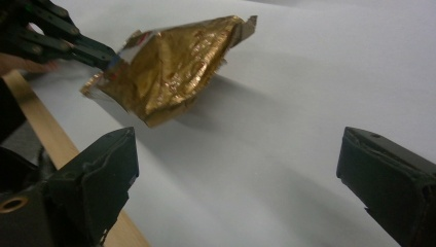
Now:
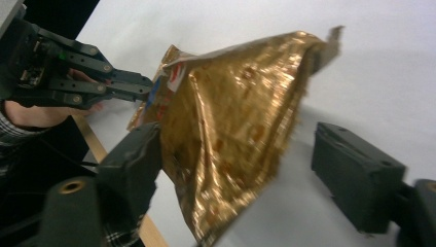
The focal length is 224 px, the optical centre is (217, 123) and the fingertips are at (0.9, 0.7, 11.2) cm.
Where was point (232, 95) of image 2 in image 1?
[186, 46]
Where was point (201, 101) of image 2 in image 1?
[163, 50]
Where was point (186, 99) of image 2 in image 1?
[151, 49]
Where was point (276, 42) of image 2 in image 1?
[220, 19]
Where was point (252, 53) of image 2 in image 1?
[203, 23]
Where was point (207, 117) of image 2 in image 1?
[165, 59]
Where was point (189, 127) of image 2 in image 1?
[151, 65]
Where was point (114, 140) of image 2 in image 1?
[63, 104]
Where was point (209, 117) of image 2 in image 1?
[167, 59]
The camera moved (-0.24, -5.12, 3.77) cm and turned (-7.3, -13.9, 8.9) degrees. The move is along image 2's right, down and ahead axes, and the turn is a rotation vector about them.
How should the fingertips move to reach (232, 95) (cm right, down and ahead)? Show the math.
Same point in image 1: (186, 46)
Lens distortion: small
With the camera's turn undone = (186, 46) rotated by (7.3, 13.9, -8.9) degrees = (226, 15)
Disparity in y = 15 − 95 = -80 px
Pixels from centre = 15 − 123 = -108 px
Depth = (focal length × move down − pixels from centre × move ahead) ÷ disparity = (224 × (-5.12) − (-108) × 3.77) ÷ (-80) = (-1146.88 − (-407.16)) ÷ (-80) = -739.72 ÷ (-80) = 9.2 cm
Right of the camera = (x − centre x) × depth ÷ focal length = (232 − 217) × 9.2 ÷ 224 = 0.6 cm
Down from the camera = (y − centre y) × depth ÷ focal length = (95 − 123) × 9.2 ÷ 224 = -1.1 cm
Offset = (right, down, depth) − fingertips = (0.6, -1.1, 9.2) − (0.9, 0.7, 11.2) = (-0.3, -1.8, -2.0) cm
Between the fingers? no
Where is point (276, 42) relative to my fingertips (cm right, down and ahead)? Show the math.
Same point in image 1: (220, 19)
Lens distortion: small
With the camera's turn undone = (220, 19) rotated by (7.3, 13.9, -8.9) degrees = (257, -25)
Disparity in y = -25 − 42 = -67 px
Pixels from centre = -25 − 123 = -148 px
Depth = (focal length × move down − pixels from centre × move ahead) ÷ disparity = (224 × (-5.12) − (-148) × 3.77) ÷ (-67) = (-1146.88 − (-557.96)) ÷ (-67) = -588.92 ÷ (-67) = 8.8 cm
Right of the camera = (x − centre x) × depth ÷ focal length = (276 − 217) × 8.8 ÷ 224 = 2.3 cm
Down from the camera = (y − centre y) × depth ÷ focal length = (42 − 123) × 8.8 ÷ 224 = -3.2 cm
Offset = (right, down, depth) − fingertips = (2.3, -3.2, 8.8) − (0.9, 0.7, 11.2) = (1.4, -3.9, -2.4) cm
Between the fingers? no
